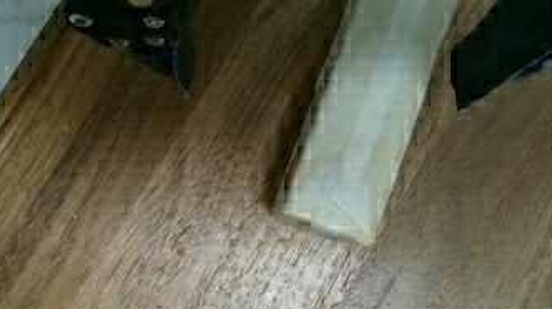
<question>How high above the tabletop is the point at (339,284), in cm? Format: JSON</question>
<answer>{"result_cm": 0.0}</answer>
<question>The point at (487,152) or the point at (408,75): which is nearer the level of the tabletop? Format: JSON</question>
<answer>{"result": "point at (487,152)"}</answer>
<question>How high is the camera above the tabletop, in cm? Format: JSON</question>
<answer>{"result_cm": 20.0}</answer>
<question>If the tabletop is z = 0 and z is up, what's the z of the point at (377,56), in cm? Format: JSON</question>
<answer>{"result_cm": 2.9}</answer>
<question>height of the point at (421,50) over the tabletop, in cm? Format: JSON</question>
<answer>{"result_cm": 2.9}</answer>
